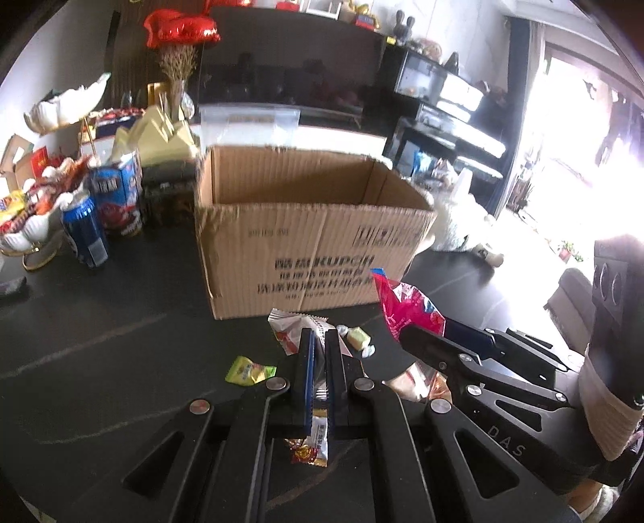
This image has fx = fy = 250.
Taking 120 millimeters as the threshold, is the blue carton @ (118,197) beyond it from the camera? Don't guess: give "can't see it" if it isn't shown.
Yes.
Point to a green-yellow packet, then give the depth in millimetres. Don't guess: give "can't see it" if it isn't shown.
(249,370), 223 millimeters
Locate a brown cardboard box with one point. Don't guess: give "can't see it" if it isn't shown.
(314,241)
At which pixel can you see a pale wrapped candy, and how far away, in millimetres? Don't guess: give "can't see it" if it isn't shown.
(358,337), 276 millimeters
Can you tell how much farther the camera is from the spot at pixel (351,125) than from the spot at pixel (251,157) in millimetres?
1195
